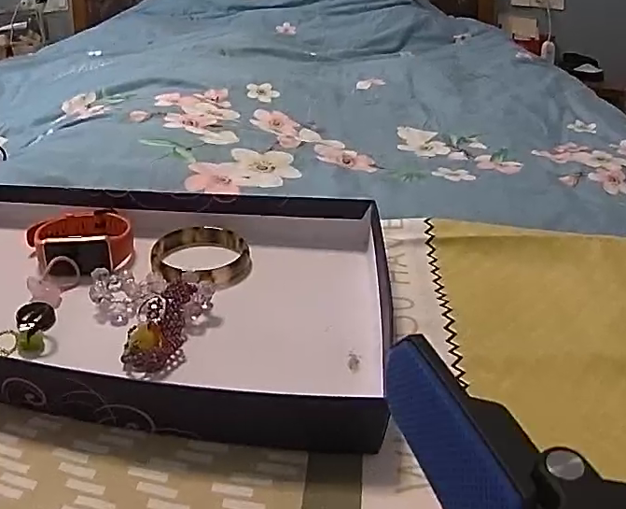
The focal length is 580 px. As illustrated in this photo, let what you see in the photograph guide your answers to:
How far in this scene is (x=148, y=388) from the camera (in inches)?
8.57

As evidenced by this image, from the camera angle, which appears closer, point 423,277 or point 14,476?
point 14,476

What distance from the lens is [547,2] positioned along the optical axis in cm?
215.4

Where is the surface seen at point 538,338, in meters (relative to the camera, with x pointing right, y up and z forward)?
(0.127, -0.048, 0.299)

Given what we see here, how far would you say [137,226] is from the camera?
1.260ft

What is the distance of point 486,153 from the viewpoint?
2.785 feet

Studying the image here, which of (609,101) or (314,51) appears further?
(609,101)

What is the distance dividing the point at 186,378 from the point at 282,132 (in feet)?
2.082

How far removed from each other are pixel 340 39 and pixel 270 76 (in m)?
0.649

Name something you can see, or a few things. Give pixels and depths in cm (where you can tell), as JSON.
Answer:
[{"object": "gold bangle", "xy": [202, 257]}, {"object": "dark blue box tray", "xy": [149, 406], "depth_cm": 22.2}, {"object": "green-gold charm", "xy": [14, 343]}, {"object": "orange watch", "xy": [79, 238]}]

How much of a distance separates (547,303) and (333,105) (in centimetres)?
75.2

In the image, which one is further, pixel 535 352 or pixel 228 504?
pixel 535 352

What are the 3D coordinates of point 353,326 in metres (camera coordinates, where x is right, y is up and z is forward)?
(0.022, -0.038, 0.308)

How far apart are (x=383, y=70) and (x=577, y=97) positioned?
0.455 meters

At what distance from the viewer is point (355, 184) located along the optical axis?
65.8cm

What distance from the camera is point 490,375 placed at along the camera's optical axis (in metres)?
0.275

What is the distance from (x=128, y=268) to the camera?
1.145 feet

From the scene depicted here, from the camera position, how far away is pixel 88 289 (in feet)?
1.059
